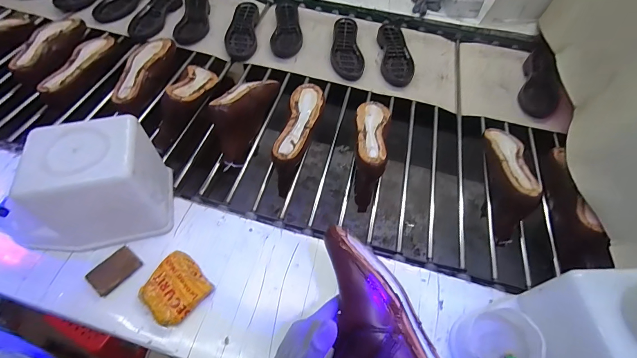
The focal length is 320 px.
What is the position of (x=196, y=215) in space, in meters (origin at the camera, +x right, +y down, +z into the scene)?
(-0.220, 0.065, 0.574)

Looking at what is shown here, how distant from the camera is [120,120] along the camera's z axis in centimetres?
48.0

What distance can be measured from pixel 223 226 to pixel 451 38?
919 millimetres

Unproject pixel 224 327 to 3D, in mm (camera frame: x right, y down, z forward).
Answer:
(-140, 221, 471)

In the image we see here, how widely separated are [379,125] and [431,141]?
151 millimetres

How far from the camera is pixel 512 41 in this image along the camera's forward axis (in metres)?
1.002

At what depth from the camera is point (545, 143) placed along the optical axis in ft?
2.572

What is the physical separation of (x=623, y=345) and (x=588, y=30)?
725 millimetres

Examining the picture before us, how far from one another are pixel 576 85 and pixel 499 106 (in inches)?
6.29

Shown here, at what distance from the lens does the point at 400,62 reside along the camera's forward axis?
0.906 metres

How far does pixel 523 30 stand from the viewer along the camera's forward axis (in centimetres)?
100.0

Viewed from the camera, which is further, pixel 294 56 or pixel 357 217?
pixel 294 56

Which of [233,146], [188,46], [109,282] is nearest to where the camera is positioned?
[109,282]

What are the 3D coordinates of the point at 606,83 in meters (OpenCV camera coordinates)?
(0.583, -0.192, 0.642)

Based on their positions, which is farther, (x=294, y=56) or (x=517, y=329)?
(x=294, y=56)

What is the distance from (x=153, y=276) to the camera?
1.618 ft

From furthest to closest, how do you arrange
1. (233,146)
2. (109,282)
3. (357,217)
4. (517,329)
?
(357,217) → (233,146) → (109,282) → (517,329)

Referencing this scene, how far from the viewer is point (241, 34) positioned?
0.954 metres

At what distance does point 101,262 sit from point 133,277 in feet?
0.205

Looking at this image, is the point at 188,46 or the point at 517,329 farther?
the point at 188,46

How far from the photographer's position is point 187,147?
0.724 meters

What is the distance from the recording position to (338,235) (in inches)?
15.93

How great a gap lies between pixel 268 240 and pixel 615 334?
462mm
